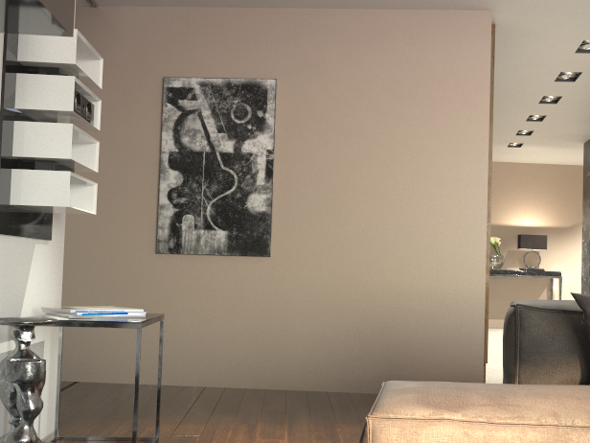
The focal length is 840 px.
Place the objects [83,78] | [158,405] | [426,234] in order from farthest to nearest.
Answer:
[426,234] → [158,405] → [83,78]

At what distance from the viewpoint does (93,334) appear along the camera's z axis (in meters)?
5.68

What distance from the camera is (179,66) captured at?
225 inches

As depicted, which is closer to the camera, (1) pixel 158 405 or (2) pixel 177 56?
(1) pixel 158 405

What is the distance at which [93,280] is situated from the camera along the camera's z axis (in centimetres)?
570

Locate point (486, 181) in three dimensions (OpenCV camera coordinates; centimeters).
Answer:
(123, -26, 534)

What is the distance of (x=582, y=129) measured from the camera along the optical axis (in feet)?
31.3

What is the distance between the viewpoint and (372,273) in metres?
5.42

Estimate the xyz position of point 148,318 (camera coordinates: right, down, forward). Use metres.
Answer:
(-0.58, 0.39, 3.45)

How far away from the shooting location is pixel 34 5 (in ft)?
7.59

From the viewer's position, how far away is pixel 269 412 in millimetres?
4590

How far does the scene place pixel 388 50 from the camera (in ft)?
18.0

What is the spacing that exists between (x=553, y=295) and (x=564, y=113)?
452 centimetres

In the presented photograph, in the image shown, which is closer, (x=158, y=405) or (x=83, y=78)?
(x=83, y=78)

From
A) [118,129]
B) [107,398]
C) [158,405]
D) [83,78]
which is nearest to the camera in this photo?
[83,78]

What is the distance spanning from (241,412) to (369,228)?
152 cm

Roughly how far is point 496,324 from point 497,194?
1.96 meters

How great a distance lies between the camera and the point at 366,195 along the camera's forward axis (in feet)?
17.9

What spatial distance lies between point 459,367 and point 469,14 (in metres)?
2.28

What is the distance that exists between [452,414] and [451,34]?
3625 millimetres

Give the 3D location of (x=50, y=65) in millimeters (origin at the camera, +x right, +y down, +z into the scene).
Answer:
(-930, -595, 3336)

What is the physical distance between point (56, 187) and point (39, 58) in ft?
1.62
